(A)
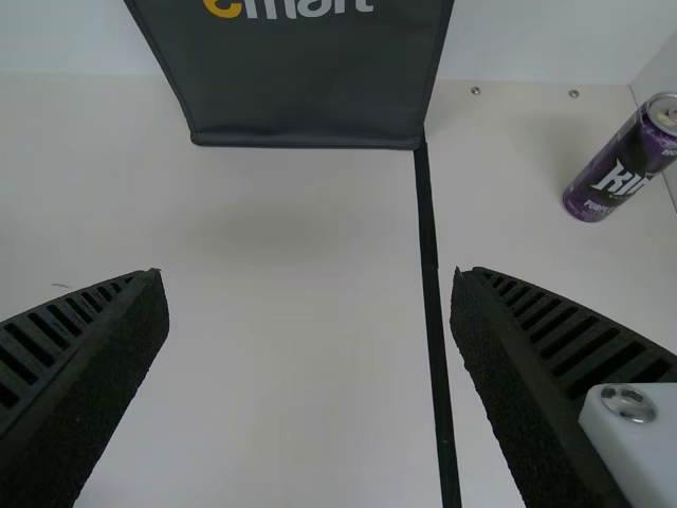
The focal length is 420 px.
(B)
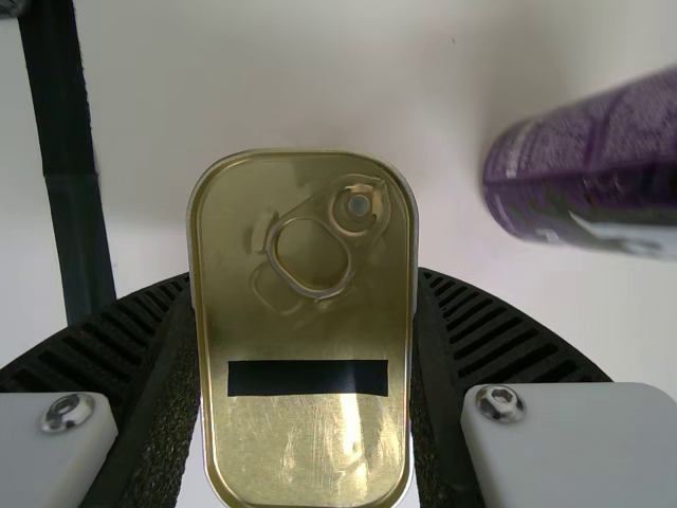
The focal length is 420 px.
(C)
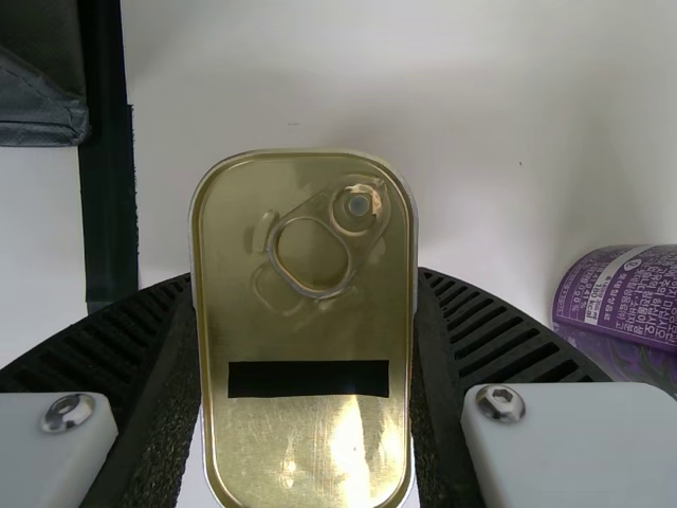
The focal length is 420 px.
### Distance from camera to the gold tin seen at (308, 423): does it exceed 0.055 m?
yep

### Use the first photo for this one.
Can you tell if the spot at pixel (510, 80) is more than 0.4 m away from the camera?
yep

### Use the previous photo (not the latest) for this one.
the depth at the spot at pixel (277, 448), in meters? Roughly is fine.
That's 0.10 m.

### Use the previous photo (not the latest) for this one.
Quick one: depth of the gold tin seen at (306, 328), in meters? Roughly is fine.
Estimated at 0.10 m.

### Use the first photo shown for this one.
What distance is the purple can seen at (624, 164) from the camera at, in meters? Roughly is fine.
About 0.41 m from the camera.

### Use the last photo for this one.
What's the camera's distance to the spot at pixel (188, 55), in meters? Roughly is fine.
Its depth is about 0.15 m.

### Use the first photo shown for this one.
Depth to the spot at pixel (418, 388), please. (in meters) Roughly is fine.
The spot at pixel (418, 388) sits about 0.42 m away.

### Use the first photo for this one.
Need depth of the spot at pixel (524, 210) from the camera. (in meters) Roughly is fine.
About 0.51 m from the camera.

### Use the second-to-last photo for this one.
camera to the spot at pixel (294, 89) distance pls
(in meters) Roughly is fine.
Roughly 0.17 m.

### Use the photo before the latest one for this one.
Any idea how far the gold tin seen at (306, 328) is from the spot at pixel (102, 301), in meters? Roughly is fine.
Close to 0.11 m.

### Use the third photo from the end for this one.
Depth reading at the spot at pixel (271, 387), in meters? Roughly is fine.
Looks like 0.41 m.

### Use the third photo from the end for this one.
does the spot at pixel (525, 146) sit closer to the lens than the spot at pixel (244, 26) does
nope

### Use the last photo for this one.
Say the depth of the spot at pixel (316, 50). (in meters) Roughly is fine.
Roughly 0.16 m from the viewpoint.

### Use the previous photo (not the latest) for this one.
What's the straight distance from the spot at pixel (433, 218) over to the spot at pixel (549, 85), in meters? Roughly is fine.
Just about 0.08 m.

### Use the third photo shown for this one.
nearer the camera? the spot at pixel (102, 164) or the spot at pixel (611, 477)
The spot at pixel (611, 477) is closer.

